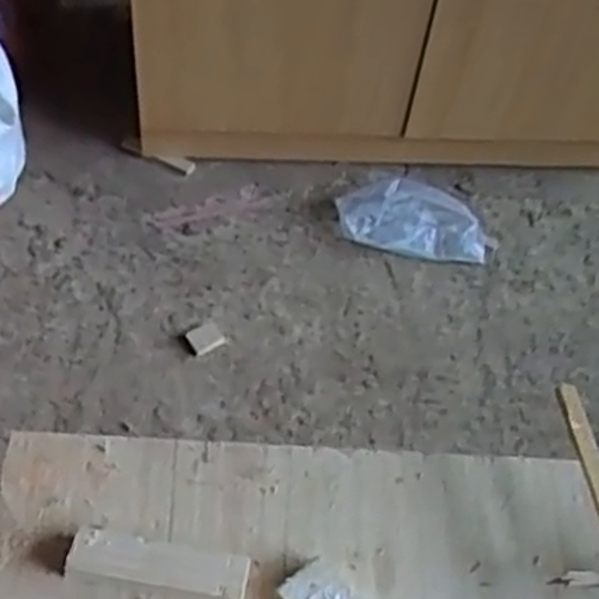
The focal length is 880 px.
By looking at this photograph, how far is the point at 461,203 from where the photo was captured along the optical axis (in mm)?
1995

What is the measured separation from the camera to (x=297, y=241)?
6.354ft

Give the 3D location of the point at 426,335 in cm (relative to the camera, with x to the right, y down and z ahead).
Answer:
(25.6, 7.5, 180.3)

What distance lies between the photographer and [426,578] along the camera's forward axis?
1.931 ft

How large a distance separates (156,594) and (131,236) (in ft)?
4.548

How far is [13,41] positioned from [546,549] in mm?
1770

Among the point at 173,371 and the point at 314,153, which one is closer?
the point at 173,371

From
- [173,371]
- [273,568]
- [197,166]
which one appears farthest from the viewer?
[197,166]

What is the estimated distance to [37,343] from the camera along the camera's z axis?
5.556ft

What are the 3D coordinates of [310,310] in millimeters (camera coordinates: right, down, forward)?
(20, 24, 1803)

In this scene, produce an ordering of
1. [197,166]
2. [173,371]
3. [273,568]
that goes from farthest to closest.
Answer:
[197,166], [173,371], [273,568]

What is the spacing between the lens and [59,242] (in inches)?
72.82

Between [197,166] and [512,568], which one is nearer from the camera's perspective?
[512,568]

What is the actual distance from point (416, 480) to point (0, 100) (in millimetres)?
1319

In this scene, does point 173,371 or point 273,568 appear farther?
point 173,371

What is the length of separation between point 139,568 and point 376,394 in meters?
1.159

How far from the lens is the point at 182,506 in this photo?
1.987ft

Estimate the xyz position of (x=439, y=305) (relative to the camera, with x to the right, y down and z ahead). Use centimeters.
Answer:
(29.1, 1.7, 187.4)

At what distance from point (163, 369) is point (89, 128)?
63.3cm

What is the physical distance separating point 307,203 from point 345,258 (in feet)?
0.524

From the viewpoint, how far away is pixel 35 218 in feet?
6.232

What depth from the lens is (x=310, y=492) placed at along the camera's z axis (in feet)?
2.037

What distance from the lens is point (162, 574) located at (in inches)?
21.68
